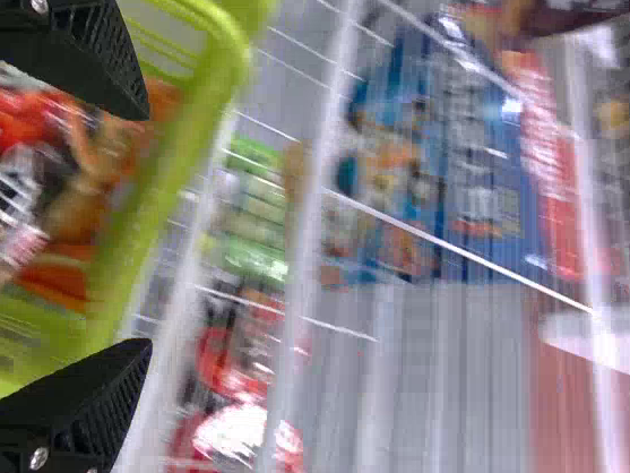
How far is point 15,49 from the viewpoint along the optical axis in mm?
111

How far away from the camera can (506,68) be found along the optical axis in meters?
0.394

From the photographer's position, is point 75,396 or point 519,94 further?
point 519,94

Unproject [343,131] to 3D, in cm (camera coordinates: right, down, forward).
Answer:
(3.1, -11.6, 48.9)

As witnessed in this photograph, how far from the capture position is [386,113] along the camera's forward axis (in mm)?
452

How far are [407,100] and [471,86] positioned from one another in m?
0.063

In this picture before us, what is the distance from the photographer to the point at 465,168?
1.279 feet

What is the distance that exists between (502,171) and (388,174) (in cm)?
10.6

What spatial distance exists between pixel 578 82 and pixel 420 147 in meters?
0.171

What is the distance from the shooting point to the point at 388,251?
0.416 m

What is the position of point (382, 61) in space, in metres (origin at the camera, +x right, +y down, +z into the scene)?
(0.074, -0.191, 0.480)

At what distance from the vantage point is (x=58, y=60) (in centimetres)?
11.6

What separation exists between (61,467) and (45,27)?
0.100 m

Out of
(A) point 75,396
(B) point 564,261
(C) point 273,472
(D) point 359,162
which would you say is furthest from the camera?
(D) point 359,162

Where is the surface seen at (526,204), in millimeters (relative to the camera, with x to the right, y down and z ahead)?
(179, -27, 372)

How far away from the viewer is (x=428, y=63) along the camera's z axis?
1.403 feet

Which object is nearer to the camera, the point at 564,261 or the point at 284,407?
the point at 284,407

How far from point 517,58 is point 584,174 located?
121 millimetres

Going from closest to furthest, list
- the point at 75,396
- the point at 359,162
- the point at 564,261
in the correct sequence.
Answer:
the point at 75,396
the point at 564,261
the point at 359,162

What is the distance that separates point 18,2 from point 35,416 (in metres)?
0.090

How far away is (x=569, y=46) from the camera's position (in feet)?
1.434

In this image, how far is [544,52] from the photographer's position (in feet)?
1.385

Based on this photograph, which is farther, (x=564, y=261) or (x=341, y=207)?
(x=341, y=207)
